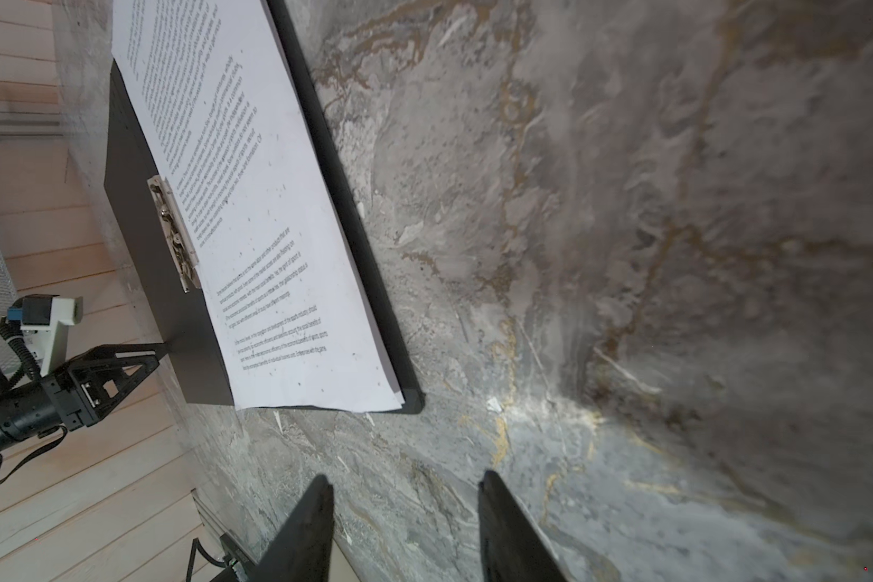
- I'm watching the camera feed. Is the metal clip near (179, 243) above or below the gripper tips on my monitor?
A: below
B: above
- B: above
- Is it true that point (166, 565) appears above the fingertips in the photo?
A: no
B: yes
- A: no
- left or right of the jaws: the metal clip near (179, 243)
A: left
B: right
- A: left
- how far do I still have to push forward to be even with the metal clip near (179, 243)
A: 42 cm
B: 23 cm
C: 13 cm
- B: 23 cm
